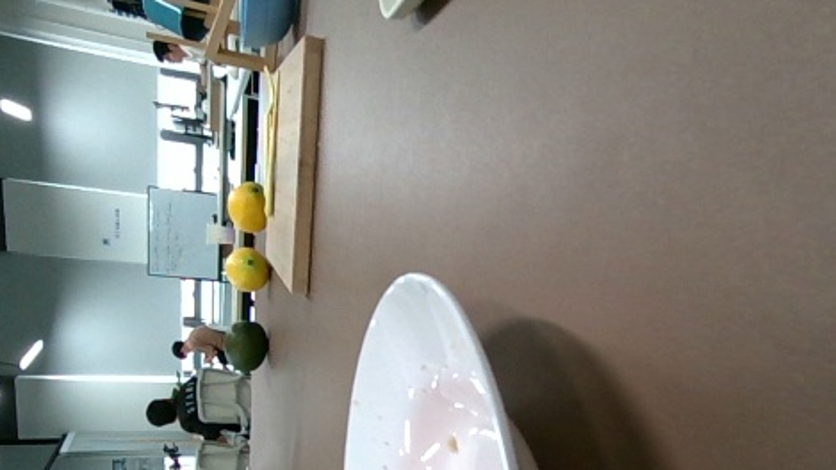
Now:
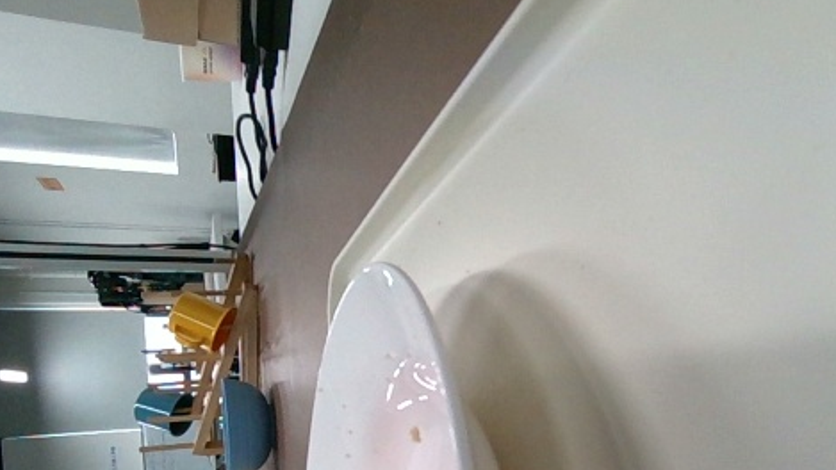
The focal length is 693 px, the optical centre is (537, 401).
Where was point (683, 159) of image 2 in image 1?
out of view
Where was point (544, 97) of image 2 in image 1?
out of view
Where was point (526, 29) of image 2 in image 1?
out of view
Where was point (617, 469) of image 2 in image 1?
out of view
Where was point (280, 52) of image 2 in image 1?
out of view
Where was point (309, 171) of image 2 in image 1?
out of view
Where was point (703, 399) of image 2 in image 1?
out of view
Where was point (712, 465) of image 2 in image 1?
out of view
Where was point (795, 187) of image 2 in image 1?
out of view
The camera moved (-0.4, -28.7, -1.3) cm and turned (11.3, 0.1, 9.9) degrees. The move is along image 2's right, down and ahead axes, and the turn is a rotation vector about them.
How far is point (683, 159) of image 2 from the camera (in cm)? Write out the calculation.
Same point in image 1: out of view, so can't triangulate
Depth by eye ~ 13.5 cm
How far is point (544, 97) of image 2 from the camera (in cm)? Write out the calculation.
Same point in image 1: out of view, so can't triangulate
Depth by eye ~ 18.4 cm
